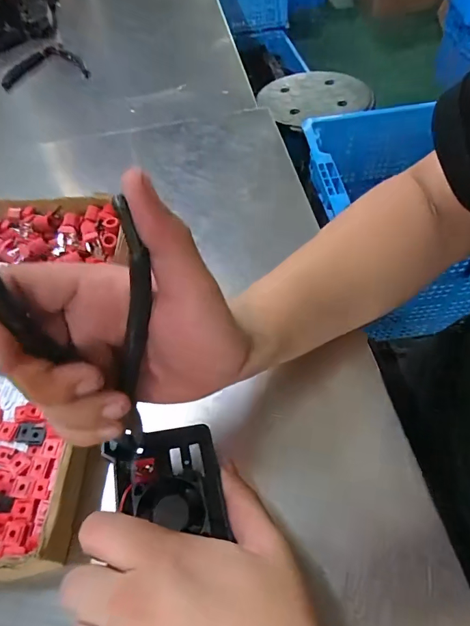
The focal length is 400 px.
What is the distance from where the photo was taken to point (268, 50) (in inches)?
69.50

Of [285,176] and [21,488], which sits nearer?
[21,488]

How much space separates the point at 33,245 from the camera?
14.52 inches

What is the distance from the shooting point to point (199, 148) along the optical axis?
48.8 centimetres

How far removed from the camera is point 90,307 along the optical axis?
186 mm

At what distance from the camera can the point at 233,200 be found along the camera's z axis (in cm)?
42.9

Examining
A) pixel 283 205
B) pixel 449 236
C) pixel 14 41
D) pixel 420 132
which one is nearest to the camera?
pixel 449 236

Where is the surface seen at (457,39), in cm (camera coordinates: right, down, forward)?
(91.4, -111.8, 168.9)

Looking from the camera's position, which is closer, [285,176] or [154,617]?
[154,617]

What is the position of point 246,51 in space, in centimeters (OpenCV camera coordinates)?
(4.7, -109.2, 171.8)

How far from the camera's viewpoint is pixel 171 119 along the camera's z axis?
52.9 cm

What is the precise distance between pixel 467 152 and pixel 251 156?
24.2cm

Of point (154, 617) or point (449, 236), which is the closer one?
point (154, 617)

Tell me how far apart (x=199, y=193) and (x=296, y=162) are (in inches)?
27.13

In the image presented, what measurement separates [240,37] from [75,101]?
138.7 cm

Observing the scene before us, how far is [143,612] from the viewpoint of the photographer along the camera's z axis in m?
0.164

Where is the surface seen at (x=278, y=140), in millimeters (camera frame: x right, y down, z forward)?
(53, -209, 493)

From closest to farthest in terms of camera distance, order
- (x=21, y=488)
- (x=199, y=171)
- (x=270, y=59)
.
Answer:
1. (x=21, y=488)
2. (x=199, y=171)
3. (x=270, y=59)

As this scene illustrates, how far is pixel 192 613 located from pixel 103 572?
5.6 centimetres

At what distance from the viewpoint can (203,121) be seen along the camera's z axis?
0.520m

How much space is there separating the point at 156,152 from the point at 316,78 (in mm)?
855

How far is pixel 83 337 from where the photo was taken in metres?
0.192
